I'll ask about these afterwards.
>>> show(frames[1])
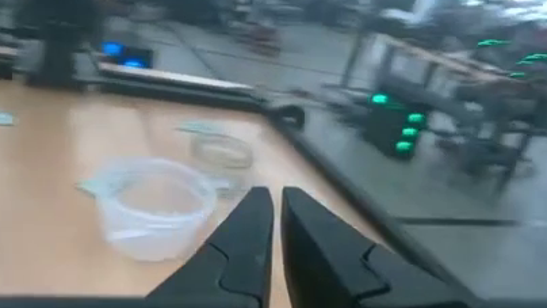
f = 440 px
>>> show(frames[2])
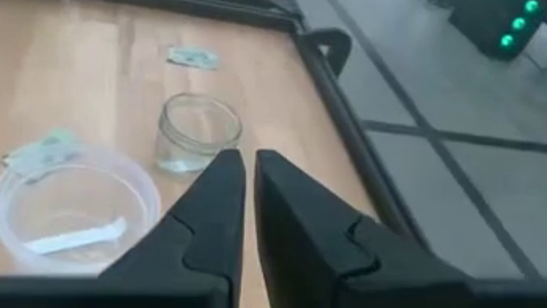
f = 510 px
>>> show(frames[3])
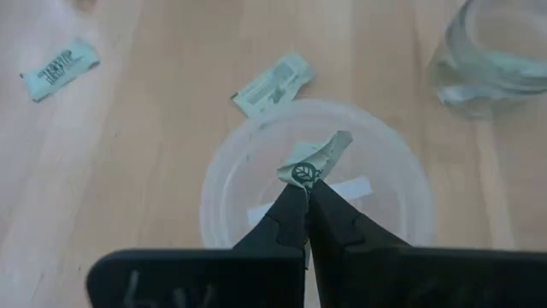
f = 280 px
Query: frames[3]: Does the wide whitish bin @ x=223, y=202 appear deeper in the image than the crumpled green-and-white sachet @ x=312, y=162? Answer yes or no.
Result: Yes
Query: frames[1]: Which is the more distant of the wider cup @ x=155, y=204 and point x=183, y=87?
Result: point x=183, y=87
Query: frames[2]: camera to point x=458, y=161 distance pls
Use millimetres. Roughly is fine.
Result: 2299
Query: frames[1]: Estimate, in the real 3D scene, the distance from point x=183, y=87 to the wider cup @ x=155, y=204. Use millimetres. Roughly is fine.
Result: 411
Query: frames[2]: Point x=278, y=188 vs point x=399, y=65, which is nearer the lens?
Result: point x=278, y=188
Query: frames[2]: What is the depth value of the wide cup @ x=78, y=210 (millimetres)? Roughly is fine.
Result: 370
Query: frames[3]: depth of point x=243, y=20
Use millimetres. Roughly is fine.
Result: 237
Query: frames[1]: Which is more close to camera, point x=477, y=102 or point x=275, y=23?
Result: point x=477, y=102
